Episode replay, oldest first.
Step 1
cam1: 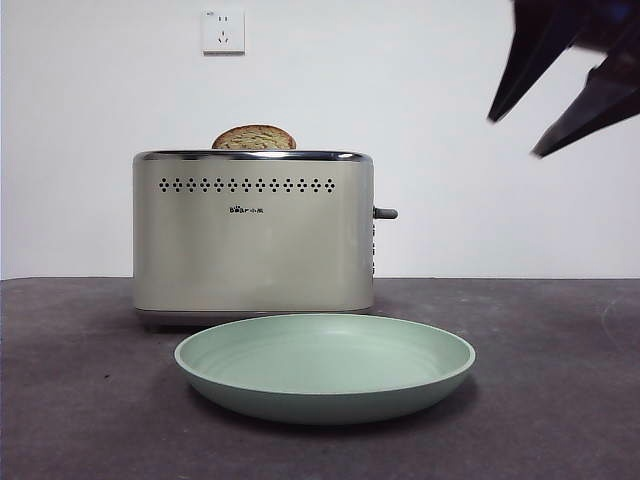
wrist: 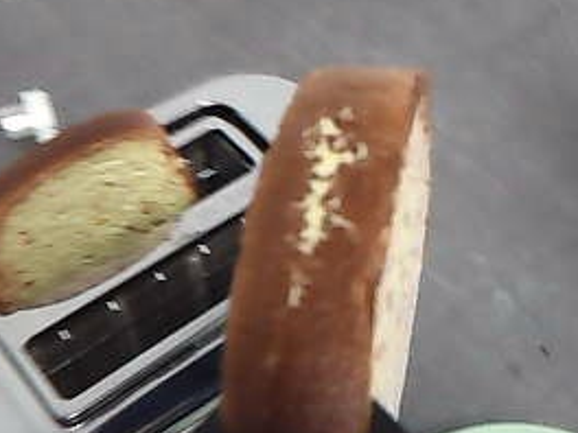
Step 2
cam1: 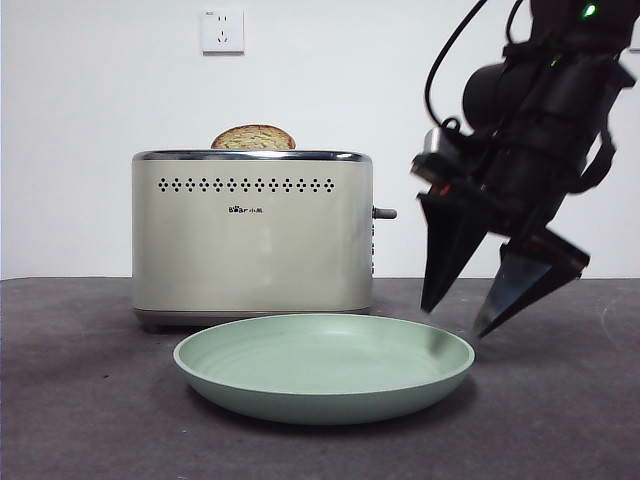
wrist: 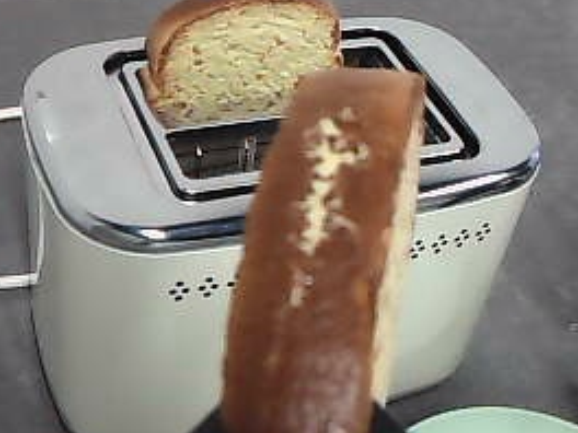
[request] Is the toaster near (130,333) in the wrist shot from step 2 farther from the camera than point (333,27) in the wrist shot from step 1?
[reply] no
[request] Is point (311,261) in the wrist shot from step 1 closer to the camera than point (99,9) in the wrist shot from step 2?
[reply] yes
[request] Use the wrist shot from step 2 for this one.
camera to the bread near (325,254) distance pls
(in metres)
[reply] 0.101 metres
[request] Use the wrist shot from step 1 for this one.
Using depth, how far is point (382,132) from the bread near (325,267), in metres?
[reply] 0.018 metres
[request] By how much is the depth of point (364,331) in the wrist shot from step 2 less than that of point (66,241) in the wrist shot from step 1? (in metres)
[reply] 0.345 metres
